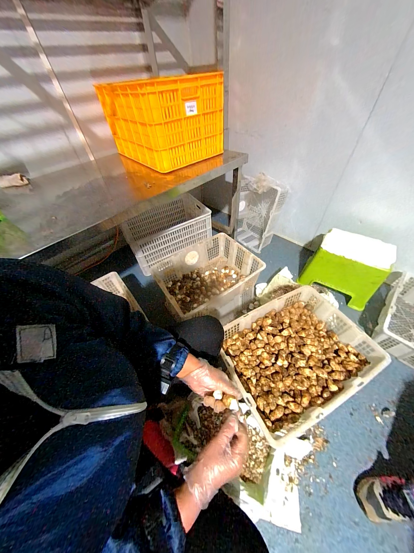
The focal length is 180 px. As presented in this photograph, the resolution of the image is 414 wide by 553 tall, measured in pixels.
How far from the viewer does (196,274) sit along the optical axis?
1.017 m

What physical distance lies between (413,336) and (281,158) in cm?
126.3

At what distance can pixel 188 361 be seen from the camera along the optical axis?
0.434m

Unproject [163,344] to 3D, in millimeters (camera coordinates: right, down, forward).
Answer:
(-102, 160, 426)

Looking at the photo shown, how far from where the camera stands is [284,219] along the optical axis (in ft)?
4.605

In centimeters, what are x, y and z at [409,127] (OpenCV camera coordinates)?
(91.8, -67.6, 82.0)

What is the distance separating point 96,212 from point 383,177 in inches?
63.32

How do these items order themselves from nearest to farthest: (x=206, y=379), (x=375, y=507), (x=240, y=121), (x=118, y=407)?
(x=118, y=407)
(x=206, y=379)
(x=375, y=507)
(x=240, y=121)

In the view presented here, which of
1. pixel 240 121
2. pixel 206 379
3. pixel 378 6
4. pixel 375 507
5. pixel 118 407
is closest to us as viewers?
pixel 118 407

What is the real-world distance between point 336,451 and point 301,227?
123.0cm

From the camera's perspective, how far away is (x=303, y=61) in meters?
0.932

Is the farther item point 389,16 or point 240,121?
point 240,121

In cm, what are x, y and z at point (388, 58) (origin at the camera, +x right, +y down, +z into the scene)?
(78.0, -93.5, 77.9)

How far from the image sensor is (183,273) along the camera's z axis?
1021mm

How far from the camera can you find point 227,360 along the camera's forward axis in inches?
23.27

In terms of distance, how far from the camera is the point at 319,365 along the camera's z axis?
1.980 ft

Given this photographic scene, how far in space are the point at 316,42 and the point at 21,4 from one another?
120.3 centimetres

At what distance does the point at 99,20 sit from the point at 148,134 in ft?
2.002

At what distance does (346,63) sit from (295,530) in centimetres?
182.8

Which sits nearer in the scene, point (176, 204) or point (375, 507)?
point (375, 507)

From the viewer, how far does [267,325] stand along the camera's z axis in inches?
27.34

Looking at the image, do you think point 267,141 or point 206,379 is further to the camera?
point 267,141

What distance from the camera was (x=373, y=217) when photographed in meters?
1.040
